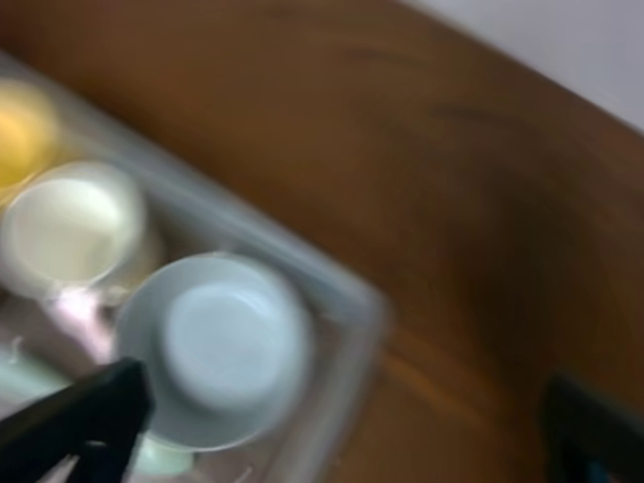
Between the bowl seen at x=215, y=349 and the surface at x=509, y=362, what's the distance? ~23.9 centimetres
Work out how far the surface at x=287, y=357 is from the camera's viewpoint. ~31.8 centimetres
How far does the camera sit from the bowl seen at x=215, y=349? ~32.5 centimetres
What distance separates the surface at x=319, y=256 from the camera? ~37.1 centimetres
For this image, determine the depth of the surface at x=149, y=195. ~37.3 centimetres
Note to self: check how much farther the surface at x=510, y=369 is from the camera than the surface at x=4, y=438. ~29.1 centimetres
